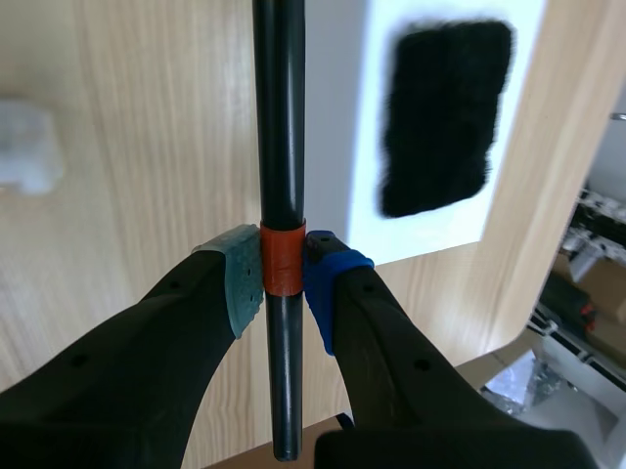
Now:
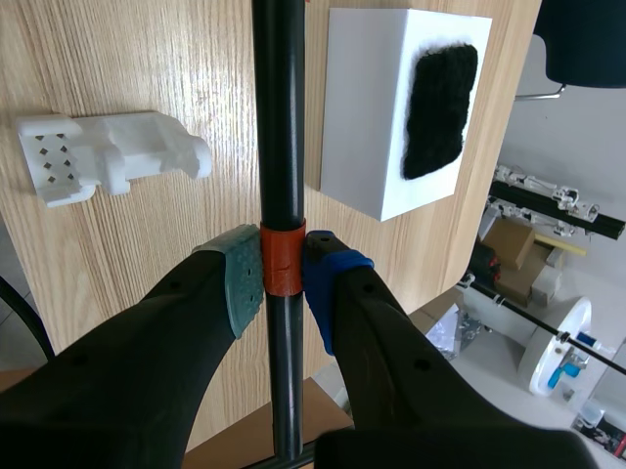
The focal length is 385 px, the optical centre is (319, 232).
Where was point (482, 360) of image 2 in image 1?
[560, 421]
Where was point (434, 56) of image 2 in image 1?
[426, 34]
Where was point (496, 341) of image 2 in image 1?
[581, 403]
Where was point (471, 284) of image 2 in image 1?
[552, 333]
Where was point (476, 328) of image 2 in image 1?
[555, 383]
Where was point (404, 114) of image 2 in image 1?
[377, 122]
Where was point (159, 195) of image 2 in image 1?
[51, 206]
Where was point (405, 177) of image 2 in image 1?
[385, 214]
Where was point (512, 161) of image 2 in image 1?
[621, 194]
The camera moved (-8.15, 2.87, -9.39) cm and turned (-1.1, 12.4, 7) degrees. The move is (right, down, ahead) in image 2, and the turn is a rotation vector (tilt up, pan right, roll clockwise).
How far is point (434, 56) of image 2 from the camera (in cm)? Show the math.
In image 1: (426, 34)
Lens distortion: small
With the camera's turn undone = (426, 34) rotated by (1.1, -12.4, -7) degrees = (316, 24)
Parallax in x = 316 - 434 = -118 px
Pixels from centre = 316 - 319 = -3 px
Depth = (focal length · move right - pixels from centre · move ahead) / parallax = (385 · (-8.15) - (-3) · (-9.39)) / (-118) = (-3137.75 - 28.17) / (-118) = -3165.92 / (-118) = 26.8 cm
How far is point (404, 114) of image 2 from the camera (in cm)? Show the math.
In image 1: (377, 122)
Lens distortion: small
With the camera's turn undone = (377, 122) rotated by (1.1, -12.4, -7) degrees = (279, 113)
Parallax in x = 279 - 404 = -125 px
Pixels from centre = 279 - 319 = -40 px
Depth = (focal length · move right - pixels from centre · move ahead) / parallax = (385 · (-8.15) - (-40) · (-9.39)) / (-125) = (-3137.75 - 375.6) / (-125) = -3513.35 / (-125) = 28.1 cm
